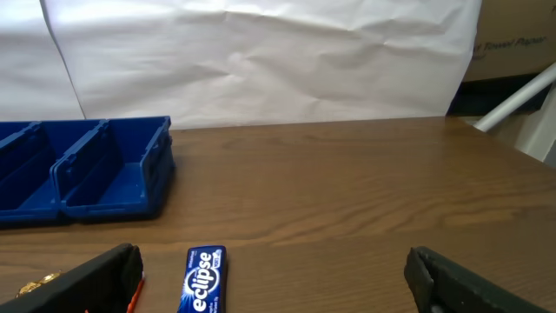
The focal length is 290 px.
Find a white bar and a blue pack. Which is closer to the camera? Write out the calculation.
White bar: pixel (537, 87), depth ≈ 75.0 cm
Blue pack: pixel (203, 290), depth ≈ 25.2 cm
Comparison: 25.2 < 75.0
Closer: blue pack
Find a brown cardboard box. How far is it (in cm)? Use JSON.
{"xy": [514, 51], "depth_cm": 69.4}
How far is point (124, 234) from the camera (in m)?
0.341
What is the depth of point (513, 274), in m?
0.294
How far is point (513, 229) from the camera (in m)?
0.349
